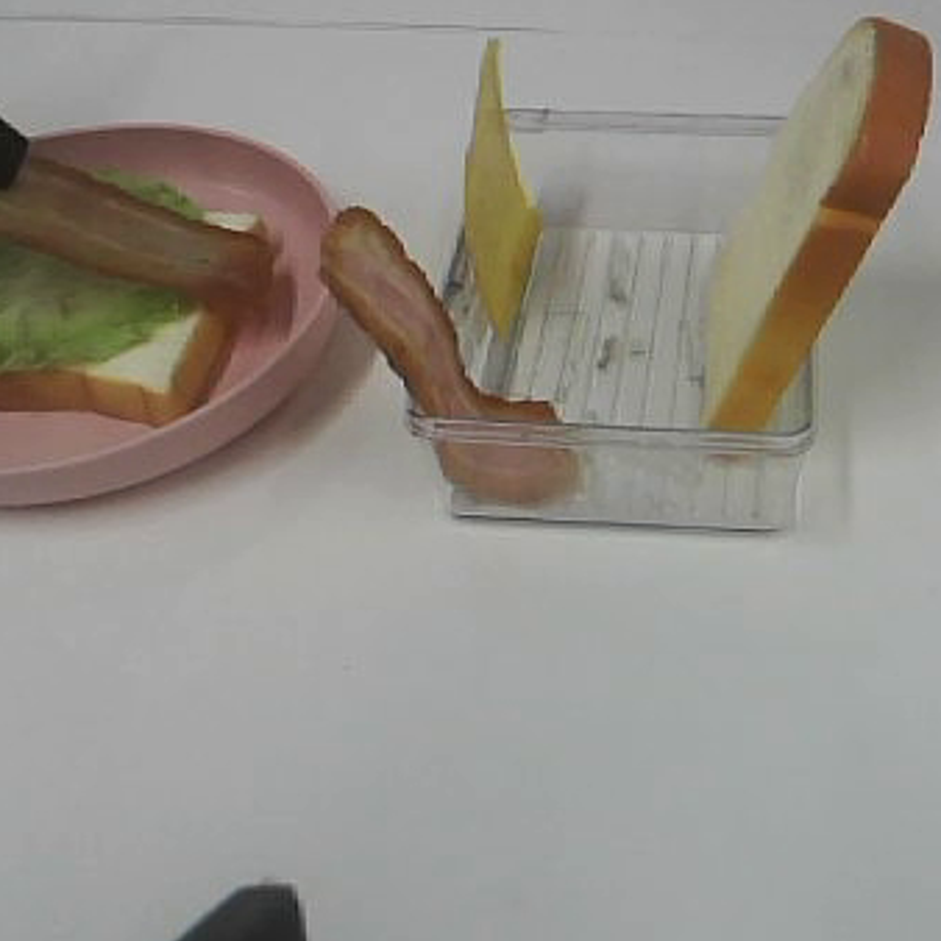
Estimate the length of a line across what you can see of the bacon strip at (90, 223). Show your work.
Physical span ≈ 3.0 cm
Edges: (78, 262), (103, 182)
Span in the image = √((103 − 78)² + (262 − 182)²) = 84 px
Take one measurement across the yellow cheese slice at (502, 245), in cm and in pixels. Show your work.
Physical span ≈ 8.9 cm
Edges: (502, 98), (502, 332)
Span in the image = 332 − 98 = 234 px
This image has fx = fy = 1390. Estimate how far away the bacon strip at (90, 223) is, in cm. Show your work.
Distance = focal length × physical span / span in the image = 1390 × 3.0 / 84 = 49.6 cm
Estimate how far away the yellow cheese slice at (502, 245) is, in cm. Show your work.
Distance = focal length × physical span / span in the image = 1390 × 8.9 / 234 = 52.9 cm
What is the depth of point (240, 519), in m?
0.49
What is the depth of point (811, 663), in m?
0.44
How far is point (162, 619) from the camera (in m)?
0.46
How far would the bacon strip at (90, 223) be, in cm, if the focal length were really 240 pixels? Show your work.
Distance = focal length × physical span / span in the image = 240 × 3.0 / 84 = 8.6 cm
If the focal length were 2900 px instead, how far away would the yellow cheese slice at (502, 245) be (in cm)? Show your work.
Distance = focal length × physical span / span in the image = 2900 × 8.9 / 234 = 110.3 cm
